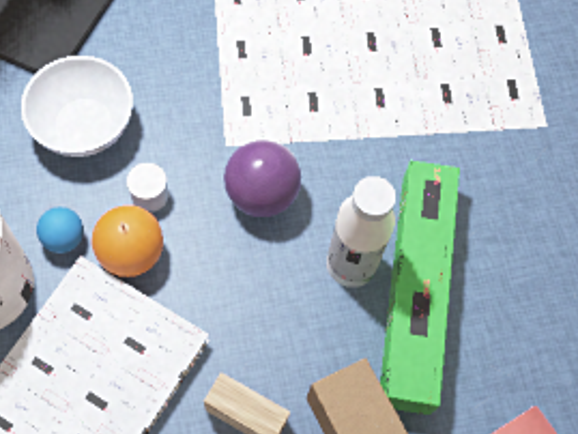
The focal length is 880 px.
The box at <420, 288> — depth?
about 28.4 inches
Which one's further back, pixel <106, 226> or pixel <166, 82>?
pixel <166, 82>
Give me the range from the camera to the ball at <263, 179>.
about 28.5 inches
I want to know how far the box at <420, 288> is from the ball at <263, 179>.
about 6.1 inches
For pixel <82, 67> and pixel <69, 394>, how much farther from the camera is the first?
about 4.2 inches
Tell me the distance from the viewpoint to pixel <400, 78>.
about 33.2 inches
